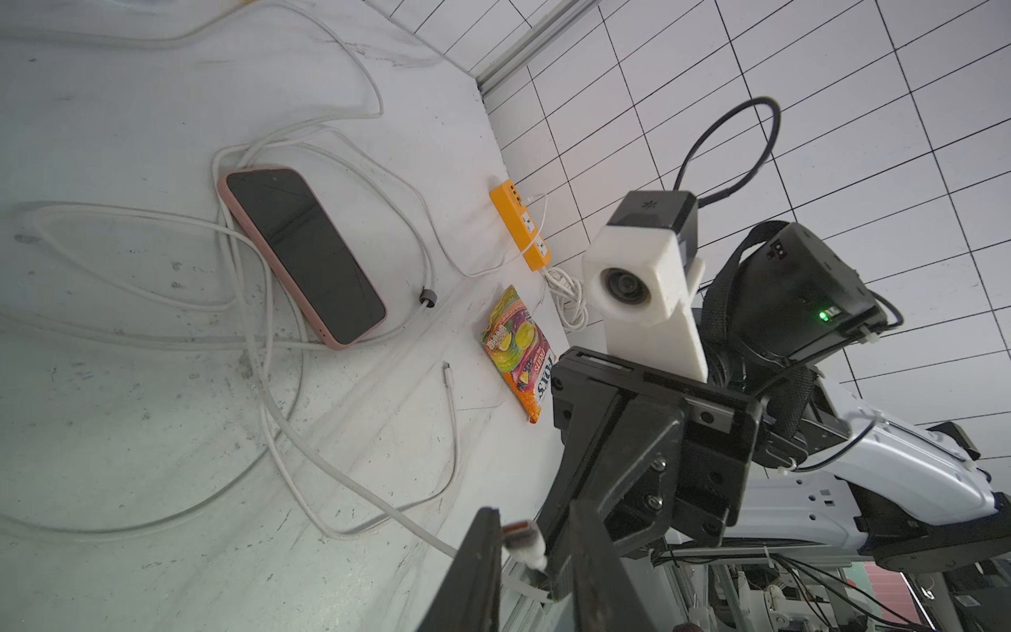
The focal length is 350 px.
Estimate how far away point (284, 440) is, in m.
0.259
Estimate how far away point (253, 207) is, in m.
0.269
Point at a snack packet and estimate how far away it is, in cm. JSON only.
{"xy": [517, 347], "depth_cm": 50.8}
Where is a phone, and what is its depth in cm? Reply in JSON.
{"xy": [275, 207], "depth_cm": 28.4}
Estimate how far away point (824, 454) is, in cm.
28.1
